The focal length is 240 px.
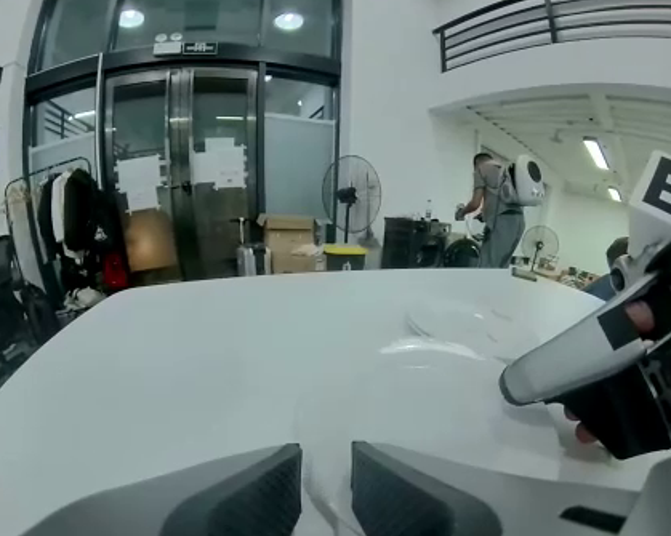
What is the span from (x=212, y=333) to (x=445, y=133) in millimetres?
3926

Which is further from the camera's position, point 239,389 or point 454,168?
point 454,168

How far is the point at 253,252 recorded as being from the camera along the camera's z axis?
2.049 metres

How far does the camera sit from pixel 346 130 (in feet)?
8.907

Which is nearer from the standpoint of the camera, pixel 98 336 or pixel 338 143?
pixel 98 336

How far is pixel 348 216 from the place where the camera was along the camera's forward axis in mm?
2657

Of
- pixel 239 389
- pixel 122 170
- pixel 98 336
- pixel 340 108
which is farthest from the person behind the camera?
pixel 340 108

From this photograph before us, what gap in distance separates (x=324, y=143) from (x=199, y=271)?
210.1 cm

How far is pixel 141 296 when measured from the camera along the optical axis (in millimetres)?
330

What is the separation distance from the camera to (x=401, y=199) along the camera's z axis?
3093mm

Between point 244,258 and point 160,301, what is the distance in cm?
181.3

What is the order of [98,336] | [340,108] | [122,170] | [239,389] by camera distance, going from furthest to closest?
[340,108], [122,170], [98,336], [239,389]

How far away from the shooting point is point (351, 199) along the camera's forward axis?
100.83 inches

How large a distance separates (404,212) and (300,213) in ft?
4.329

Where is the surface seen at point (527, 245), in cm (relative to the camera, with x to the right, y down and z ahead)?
(404.7, -65.0, 453.6)

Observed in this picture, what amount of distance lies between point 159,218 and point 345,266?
2.001 m

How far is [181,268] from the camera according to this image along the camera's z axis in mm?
2444

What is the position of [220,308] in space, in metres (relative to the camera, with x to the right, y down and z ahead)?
(-0.157, 0.050, 0.307)

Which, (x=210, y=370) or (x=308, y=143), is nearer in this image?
(x=210, y=370)

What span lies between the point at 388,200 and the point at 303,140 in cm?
123.1

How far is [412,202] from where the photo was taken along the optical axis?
318.0 cm

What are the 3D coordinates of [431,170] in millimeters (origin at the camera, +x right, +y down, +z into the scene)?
(1286, -1353, 3209)

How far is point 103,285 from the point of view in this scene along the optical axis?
5.686 ft
